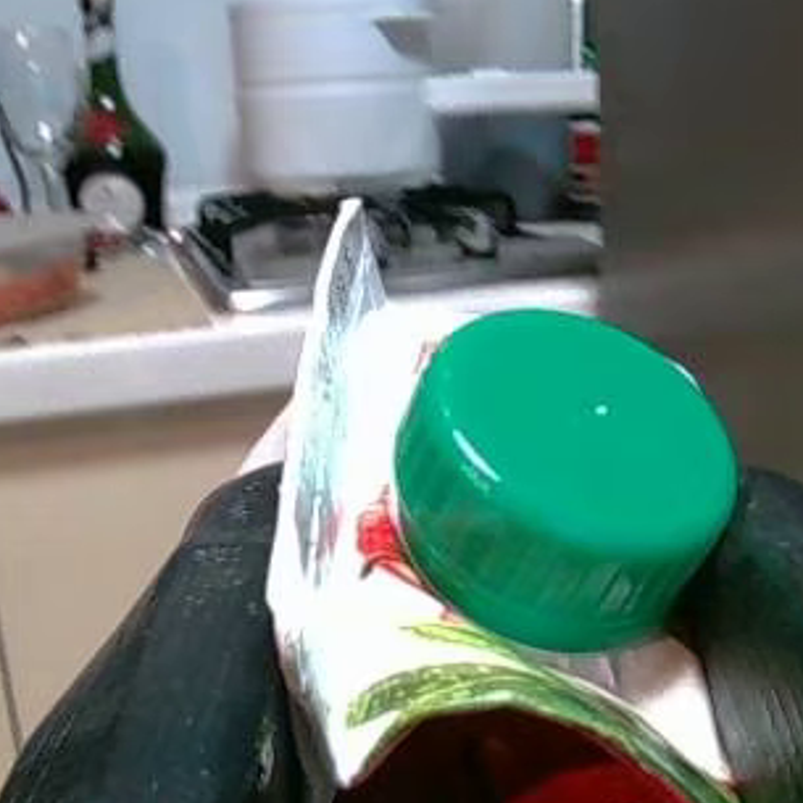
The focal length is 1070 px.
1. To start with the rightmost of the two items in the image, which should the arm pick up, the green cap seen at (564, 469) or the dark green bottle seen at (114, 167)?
the green cap
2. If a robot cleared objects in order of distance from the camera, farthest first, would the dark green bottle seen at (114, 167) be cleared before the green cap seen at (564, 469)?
yes
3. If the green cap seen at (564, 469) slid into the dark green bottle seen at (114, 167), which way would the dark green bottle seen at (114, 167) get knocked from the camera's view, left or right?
left
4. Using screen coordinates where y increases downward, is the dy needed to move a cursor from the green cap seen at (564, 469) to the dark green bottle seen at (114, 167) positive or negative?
negative
